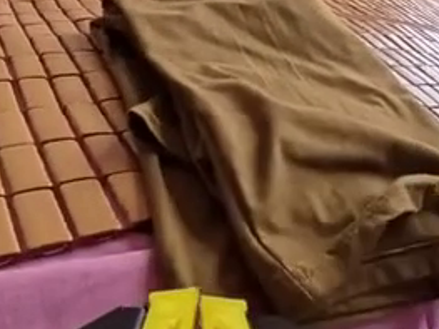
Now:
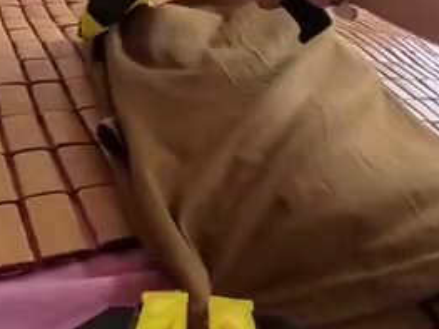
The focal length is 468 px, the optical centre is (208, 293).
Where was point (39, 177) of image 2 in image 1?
[70, 165]
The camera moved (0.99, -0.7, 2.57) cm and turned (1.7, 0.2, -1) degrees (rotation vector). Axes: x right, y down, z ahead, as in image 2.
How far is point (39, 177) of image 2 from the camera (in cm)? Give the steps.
Match in image 1: (70, 165)
Lens distortion: too large to triangulate
Estimated depth ≈ 23.9 cm
